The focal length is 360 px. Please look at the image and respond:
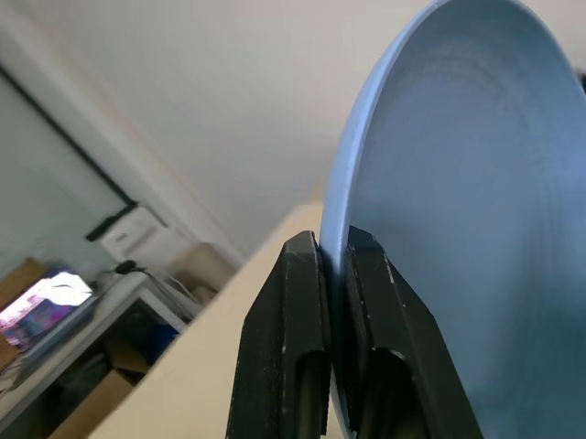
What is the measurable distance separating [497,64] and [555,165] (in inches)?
2.72

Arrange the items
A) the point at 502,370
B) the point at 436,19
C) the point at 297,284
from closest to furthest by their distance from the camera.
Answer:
the point at 297,284 < the point at 436,19 < the point at 502,370

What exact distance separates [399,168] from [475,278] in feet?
0.217

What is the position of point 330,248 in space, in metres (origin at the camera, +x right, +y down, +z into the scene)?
(0.009, 0.006, 0.079)

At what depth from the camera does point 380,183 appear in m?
0.117

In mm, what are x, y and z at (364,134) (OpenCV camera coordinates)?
(17, -19, 81)

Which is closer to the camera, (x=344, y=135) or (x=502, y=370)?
(x=344, y=135)

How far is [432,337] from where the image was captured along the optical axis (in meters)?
0.063

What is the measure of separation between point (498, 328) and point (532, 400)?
0.032 metres

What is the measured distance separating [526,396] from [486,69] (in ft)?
0.455

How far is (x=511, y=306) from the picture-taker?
0.541 ft

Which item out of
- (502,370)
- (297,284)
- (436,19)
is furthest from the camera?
(502,370)

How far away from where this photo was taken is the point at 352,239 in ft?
0.260

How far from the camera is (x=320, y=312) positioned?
0.211ft

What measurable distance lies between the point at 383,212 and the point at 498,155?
3.31 inches

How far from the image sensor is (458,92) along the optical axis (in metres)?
0.140

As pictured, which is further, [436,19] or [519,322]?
[519,322]

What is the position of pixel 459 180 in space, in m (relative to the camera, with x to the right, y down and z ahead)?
(0.069, -0.016, 0.145)

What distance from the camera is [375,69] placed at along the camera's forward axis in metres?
0.087

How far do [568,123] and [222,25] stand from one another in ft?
2.634

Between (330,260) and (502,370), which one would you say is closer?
(330,260)

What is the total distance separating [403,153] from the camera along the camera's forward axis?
124 millimetres

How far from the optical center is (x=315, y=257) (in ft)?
0.249
